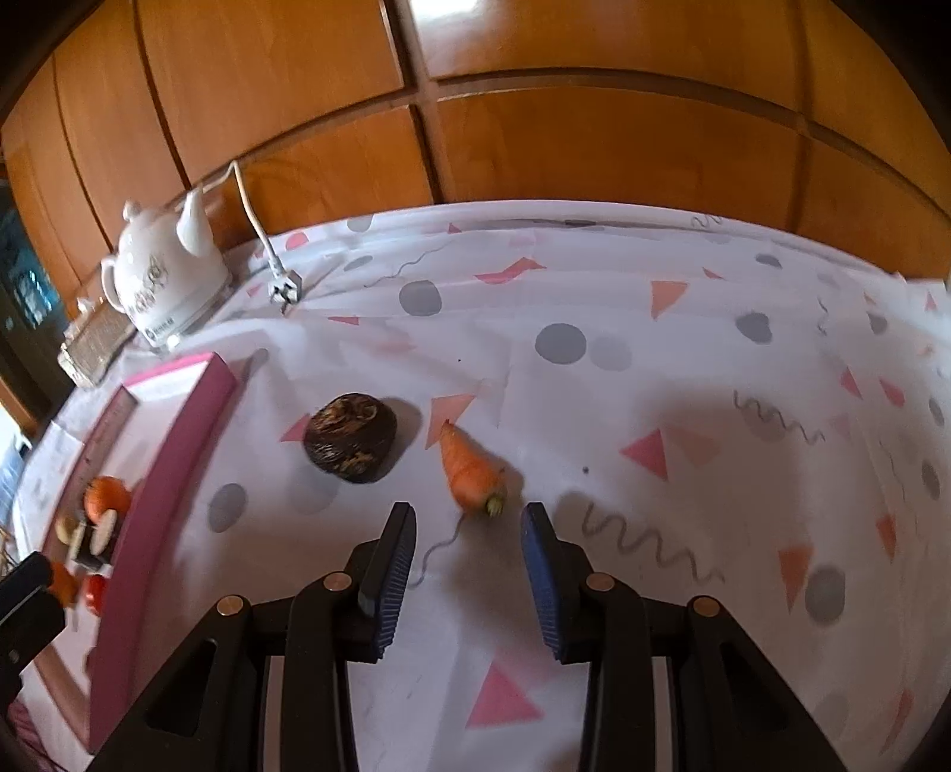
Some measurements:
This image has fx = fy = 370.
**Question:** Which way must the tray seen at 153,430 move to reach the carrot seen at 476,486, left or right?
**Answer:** Right.

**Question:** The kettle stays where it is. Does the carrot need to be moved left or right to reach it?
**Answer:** Left.

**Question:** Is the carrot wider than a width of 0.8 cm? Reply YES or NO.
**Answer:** YES.

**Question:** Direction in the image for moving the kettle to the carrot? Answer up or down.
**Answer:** Down.

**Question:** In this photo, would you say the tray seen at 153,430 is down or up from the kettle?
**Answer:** Down.

